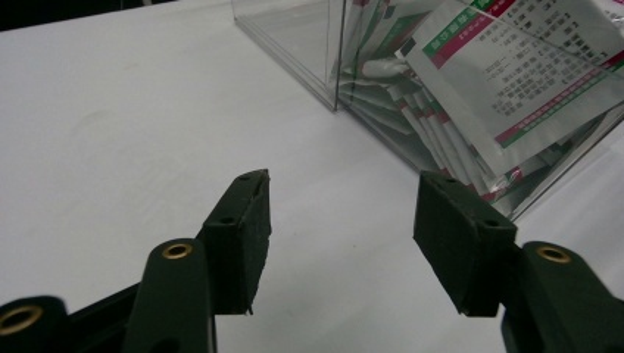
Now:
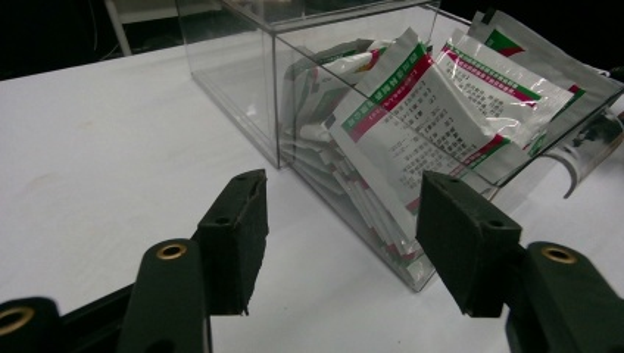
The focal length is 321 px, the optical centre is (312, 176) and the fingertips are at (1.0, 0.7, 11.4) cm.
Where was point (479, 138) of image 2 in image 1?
[613, 43]
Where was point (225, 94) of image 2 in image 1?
[273, 39]
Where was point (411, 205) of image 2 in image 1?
[502, 136]
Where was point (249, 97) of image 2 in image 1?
[299, 42]
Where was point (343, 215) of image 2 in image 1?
[409, 158]
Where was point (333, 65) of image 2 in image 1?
out of view
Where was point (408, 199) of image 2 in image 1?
[499, 129]
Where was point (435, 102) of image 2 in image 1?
[553, 7]
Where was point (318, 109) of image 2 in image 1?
[384, 43]
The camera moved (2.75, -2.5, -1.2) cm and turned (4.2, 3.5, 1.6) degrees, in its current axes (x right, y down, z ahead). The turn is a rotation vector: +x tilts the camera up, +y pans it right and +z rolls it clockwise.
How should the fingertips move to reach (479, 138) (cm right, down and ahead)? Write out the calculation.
Same point in image 1: (613, 43)
Lens distortion: small
With the camera's turn undone = (613, 43) rotated by (-4.2, -3.5, -1.6) degrees = (568, 68)
Shift in x = 568 - 479 = 89 px
Pixels from centre = 568 - 312 = 256 px
Depth = (focal length · move right - pixels from centre · move ahead) / shift = (321 · 2.75 - 256 · (-1.2)) / 89 = (882.75 - (-307.2)) / 89 = 1189.95 / 89 = 13.4 cm
Right of the camera = (x - centre x) · depth / focal length = (479 - 312) · 13.4 / 321 = 7.0 cm
Down from the camera = (y - centre y) · depth / focal length = (138 - 176) · 13.4 / 321 = -1.6 cm
From the fingertips = (right, down, depth) - fingertips = (7.0, -1.6, 13.4) - (1.0, 0.7, 11.4) = (6.0, -2.3, 2.0) cm
Would closing now pinch that exact spot? no
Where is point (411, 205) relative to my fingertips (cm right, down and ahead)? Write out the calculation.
Same point in image 1: (502, 136)
Lens distortion: small
With the camera's turn undone = (502, 136) rotated by (-4.2, -3.5, -1.6) degrees = (474, 156)
Shift in x = 474 - 411 = 63 px
Pixels from centre = 474 - 312 = 162 px
Depth = (focal length · move right - pixels from centre · move ahead) / shift = (321 · 2.75 - 162 · (-1.2)) / 63 = (882.75 - (-194.4)) / 63 = 1077.15 / 63 = 17.1 cm
Right of the camera = (x - centre x) · depth / focal length = (411 - 312) · 17.1 / 321 = 5.3 cm
Down from the camera = (y - centre y) · depth / focal length = (205 - 176) · 17.1 / 321 = 1.5 cm
From the fingertips = (right, down, depth) - fingertips = (5.3, 1.5, 17.1) - (1.0, 0.7, 11.4) = (4.3, 0.8, 5.7) cm
Would closing now pinch that exact spot? no
